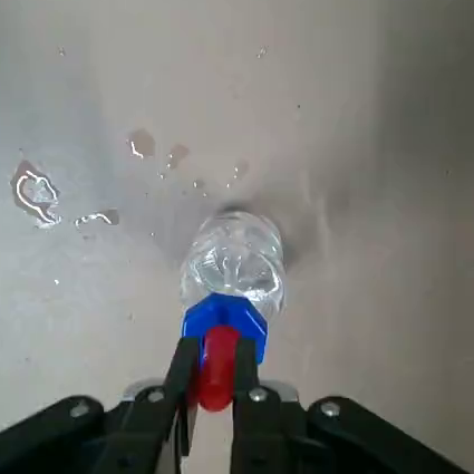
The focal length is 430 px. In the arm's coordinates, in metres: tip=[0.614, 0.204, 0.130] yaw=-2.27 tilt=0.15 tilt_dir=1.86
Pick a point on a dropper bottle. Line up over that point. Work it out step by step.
Dropper bottle: at (234, 262)
Where the gripper would land: (219, 359)
Error right in the picture: about -0.001 m
Error up in the picture: about 0.012 m
Picture right, in the arm's axes = (cos(yaw), sin(yaw)) = (cos(-2.27), sin(-2.27)) = (-0.644, -0.765)
Picture up, in the arm's axes = (-sin(yaw), cos(yaw)) = (0.765, -0.644)
Move = error right * picture right + error up * picture up = -0.001 * (-0.644, -0.765) + 0.012 * (0.765, -0.644) = (0.010, -0.007) m
Goal = tip + move = (0.614, 0.204) + (0.010, -0.007) = (0.624, 0.197) m
Length of the move = sqrt(0.010^2 + (-0.007)^2) = 0.012 m
Lined up before the move (within 0.02 m)? 0.012 < 0.02, so yes
